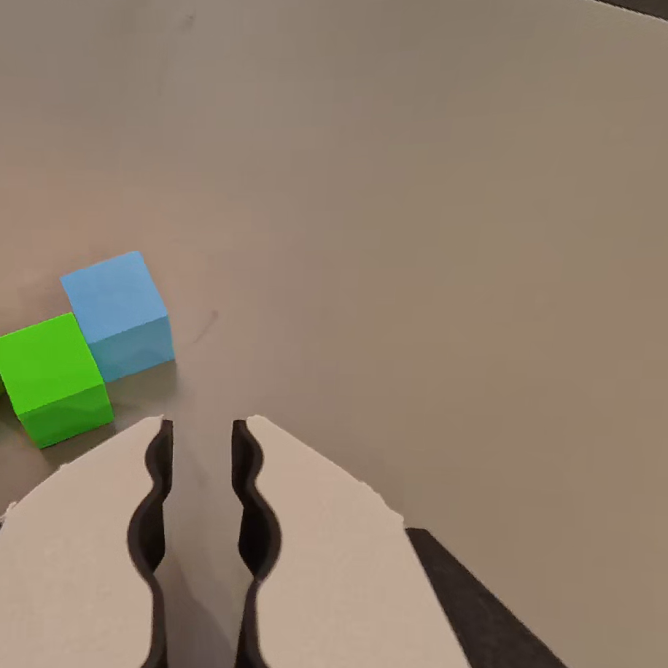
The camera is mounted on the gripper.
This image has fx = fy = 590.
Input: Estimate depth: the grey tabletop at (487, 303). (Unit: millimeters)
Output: Looks like 220 mm.
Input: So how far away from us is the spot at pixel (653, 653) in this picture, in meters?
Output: That's 0.165 m.
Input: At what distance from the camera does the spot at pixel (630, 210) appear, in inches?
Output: It's 9.9 in away.
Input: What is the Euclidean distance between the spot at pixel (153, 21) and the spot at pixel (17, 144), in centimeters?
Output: Estimated: 8.4 cm.
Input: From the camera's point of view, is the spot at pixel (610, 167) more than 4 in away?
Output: yes
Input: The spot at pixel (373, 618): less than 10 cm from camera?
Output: yes
